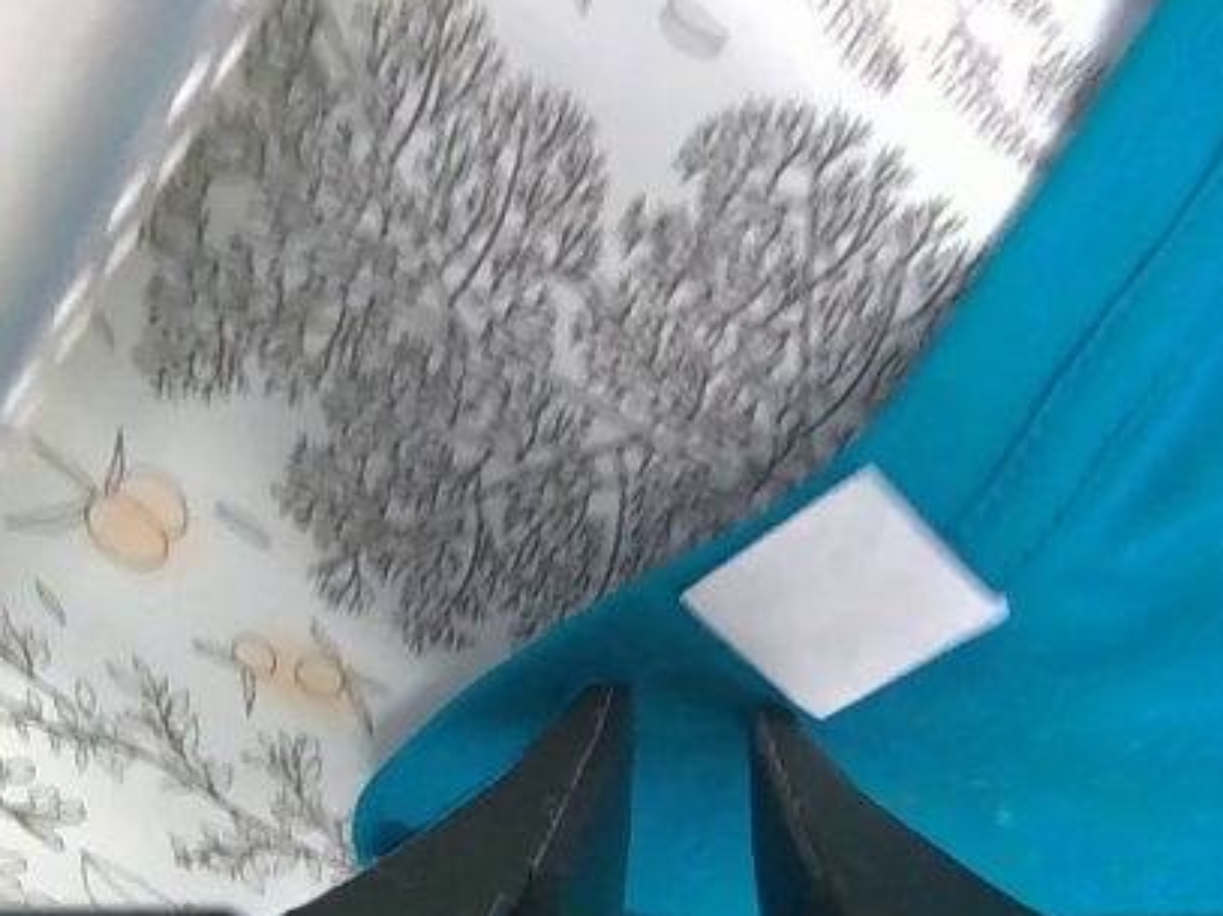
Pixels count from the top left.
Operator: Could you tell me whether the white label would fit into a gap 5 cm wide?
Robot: yes
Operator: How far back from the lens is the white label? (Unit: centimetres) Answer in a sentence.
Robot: I'd say 13.6 cm.
